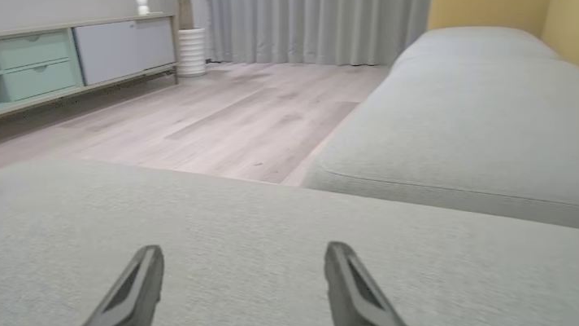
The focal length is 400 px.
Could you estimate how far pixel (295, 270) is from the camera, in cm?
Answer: The range from the camera to pixel (295, 270) is 28.4 centimetres.
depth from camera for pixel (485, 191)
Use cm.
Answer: From where the picture was taken, pixel (485, 191) is about 53.5 centimetres away.
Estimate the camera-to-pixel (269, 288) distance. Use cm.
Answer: In camera coordinates, pixel (269, 288) has a depth of 26.4 centimetres.
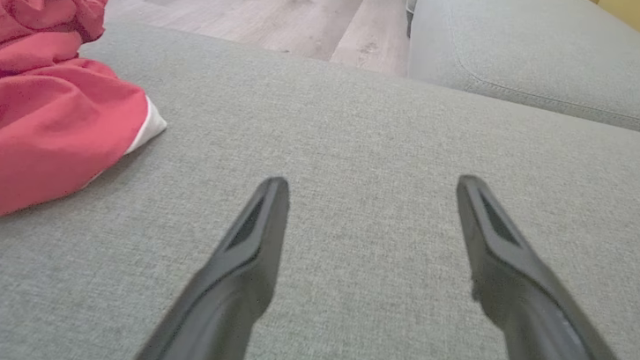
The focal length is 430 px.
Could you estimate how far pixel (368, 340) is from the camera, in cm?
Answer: The range from the camera to pixel (368, 340) is 18.3 centimetres.
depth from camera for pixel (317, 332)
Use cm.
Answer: From where the picture was taken, pixel (317, 332) is about 18.5 centimetres away.
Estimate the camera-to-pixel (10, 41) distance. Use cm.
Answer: In camera coordinates, pixel (10, 41) has a depth of 25.9 centimetres.
